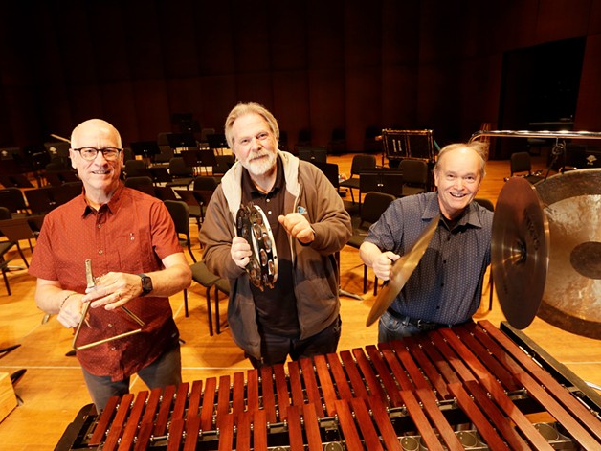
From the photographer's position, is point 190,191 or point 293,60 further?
point 293,60

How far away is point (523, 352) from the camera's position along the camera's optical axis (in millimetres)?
1780

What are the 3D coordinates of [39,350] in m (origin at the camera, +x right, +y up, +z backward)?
(-2.54, -1.22, -3.84)

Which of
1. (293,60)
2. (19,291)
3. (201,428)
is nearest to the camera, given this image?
(201,428)

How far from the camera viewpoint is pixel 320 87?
14.5 metres

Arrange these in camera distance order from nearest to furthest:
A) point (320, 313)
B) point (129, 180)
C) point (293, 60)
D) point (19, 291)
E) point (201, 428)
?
point (201, 428) < point (320, 313) < point (19, 291) < point (129, 180) < point (293, 60)

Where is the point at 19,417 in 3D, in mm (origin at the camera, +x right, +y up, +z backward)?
(-2122, -1454, -2976)

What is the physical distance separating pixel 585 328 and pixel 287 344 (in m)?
1.35

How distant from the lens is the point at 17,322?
438cm

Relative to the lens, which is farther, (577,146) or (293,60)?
(293,60)

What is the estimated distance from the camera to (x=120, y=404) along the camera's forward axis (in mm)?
1702

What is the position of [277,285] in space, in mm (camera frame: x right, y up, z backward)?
(-121, -312, -2044)

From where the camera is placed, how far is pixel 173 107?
1511 centimetres

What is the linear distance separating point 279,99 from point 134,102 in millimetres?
5591

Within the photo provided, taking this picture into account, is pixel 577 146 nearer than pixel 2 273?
No

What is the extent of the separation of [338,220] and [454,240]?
58 cm

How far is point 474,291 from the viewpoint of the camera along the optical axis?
198 cm

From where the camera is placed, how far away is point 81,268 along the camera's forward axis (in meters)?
1.83

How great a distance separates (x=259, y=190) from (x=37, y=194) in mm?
5154

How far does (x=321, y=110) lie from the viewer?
14.7m

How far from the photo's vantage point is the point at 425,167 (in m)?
6.51

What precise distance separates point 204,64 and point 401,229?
14452 millimetres

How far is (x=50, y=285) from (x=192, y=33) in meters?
14.6
